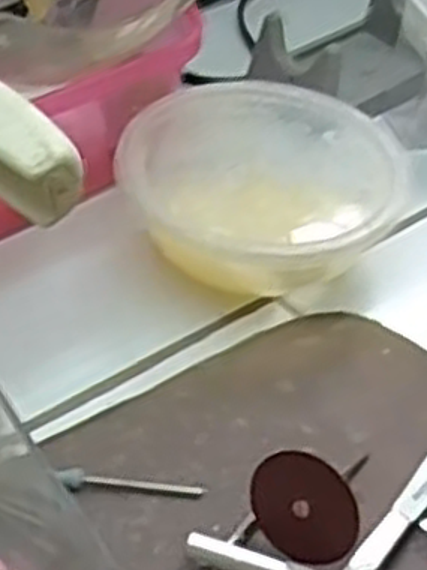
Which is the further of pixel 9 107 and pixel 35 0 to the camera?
pixel 35 0

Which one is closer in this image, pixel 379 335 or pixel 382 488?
pixel 382 488

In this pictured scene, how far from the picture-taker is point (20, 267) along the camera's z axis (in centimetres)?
36.3

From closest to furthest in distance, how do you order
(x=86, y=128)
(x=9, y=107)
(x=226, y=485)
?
(x=9, y=107) → (x=226, y=485) → (x=86, y=128)

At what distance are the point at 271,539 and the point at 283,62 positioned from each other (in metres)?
0.239

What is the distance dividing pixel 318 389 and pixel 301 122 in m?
0.112

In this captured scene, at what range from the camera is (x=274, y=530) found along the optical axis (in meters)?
0.293

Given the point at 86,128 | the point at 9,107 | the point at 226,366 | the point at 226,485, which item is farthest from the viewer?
the point at 86,128

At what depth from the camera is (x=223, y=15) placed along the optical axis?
52.0 cm

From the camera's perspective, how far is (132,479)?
305mm

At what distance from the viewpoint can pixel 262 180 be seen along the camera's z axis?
0.366 metres

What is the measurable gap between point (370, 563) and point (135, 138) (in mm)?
178

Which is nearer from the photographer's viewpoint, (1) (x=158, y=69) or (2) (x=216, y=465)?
(2) (x=216, y=465)

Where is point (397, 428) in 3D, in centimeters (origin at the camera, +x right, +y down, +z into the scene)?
(6.0, 4.7, 33.1)

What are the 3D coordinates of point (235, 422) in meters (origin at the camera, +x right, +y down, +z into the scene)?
(0.007, 0.045, 0.328)

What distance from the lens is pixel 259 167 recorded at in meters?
0.374

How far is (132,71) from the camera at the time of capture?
14.92 inches

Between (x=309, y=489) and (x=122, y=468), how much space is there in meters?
0.059

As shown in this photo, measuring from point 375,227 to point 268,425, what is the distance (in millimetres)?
79

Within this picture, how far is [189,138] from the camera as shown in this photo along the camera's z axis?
0.380 meters

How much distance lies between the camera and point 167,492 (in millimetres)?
304

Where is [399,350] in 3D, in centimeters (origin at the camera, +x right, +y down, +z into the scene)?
(6.5, 2.3, 35.9)

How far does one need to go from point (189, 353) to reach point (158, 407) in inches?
1.18
